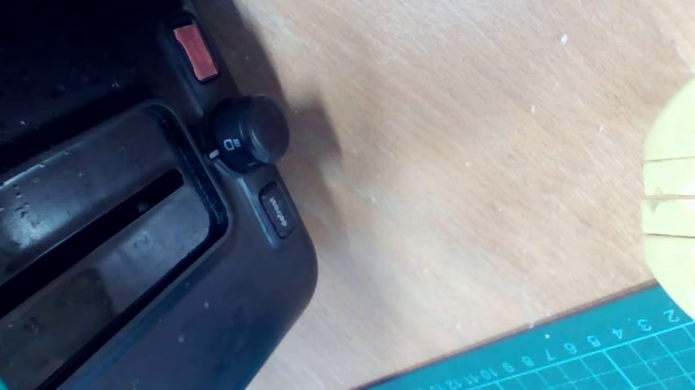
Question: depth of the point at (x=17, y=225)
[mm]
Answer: ~186 millimeters

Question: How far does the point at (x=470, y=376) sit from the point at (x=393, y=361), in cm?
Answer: ~5.7 centimeters

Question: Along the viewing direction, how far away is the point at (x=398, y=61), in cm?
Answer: ~28.7 centimeters

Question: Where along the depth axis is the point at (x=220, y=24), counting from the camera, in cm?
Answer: ~32.4 centimeters

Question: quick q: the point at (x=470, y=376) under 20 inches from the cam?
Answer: Yes

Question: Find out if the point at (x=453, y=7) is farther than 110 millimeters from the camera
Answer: Yes

